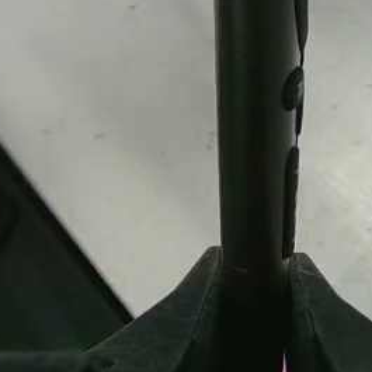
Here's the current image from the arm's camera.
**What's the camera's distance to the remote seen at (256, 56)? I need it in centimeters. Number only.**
8.0

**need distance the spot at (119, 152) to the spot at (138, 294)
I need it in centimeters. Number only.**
8.4

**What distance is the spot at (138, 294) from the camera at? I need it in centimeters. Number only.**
33.1

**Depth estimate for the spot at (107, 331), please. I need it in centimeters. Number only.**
34.8

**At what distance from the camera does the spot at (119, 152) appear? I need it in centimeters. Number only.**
33.7

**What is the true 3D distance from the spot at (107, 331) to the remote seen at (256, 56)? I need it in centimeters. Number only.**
29.5

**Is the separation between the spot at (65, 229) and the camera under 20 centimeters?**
No.

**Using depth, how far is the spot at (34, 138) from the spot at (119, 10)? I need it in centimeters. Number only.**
11.0

